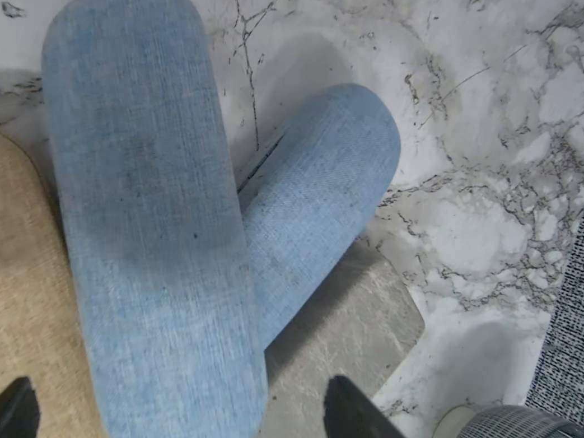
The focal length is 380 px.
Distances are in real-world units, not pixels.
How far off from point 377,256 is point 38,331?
6.46 inches

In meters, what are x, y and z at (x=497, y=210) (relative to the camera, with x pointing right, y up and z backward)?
(0.142, 0.008, -0.331)

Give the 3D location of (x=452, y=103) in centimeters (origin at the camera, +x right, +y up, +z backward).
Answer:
(9.6, 6.9, -27.4)

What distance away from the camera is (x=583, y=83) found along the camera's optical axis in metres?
0.357

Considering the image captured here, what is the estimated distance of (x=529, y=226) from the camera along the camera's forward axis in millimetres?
362

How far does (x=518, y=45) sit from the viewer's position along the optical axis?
29.9 centimetres

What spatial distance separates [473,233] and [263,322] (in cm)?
20.1

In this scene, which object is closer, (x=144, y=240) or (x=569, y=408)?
(x=144, y=240)

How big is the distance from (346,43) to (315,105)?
0.056 m

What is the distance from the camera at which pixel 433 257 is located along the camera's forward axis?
0.985ft

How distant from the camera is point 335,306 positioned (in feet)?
0.676

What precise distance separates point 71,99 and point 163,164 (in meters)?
0.037

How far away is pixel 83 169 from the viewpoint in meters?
0.108

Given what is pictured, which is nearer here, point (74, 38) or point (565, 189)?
point (74, 38)

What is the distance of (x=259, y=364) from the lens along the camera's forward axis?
13.2 cm

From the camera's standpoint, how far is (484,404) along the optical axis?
39.4cm

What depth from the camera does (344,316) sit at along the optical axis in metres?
0.208

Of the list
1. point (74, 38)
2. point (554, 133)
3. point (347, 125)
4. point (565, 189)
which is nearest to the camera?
point (74, 38)

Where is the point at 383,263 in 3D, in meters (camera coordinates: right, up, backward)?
(0.043, -0.021, -0.217)

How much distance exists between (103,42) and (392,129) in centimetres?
13.7

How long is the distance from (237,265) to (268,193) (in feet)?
0.153

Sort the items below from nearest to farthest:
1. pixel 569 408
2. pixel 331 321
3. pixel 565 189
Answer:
pixel 331 321
pixel 565 189
pixel 569 408

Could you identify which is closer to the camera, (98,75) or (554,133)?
(98,75)
